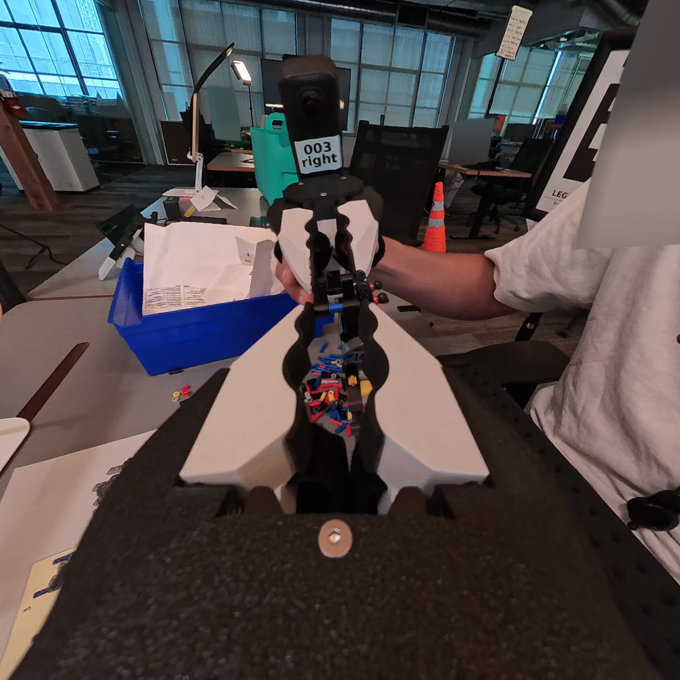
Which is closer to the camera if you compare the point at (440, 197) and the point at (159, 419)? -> the point at (159, 419)
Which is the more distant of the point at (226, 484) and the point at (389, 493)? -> the point at (389, 493)
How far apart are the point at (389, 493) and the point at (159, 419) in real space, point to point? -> 11.2 inches
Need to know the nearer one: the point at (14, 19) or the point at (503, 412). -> the point at (503, 412)
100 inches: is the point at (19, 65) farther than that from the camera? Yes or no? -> yes
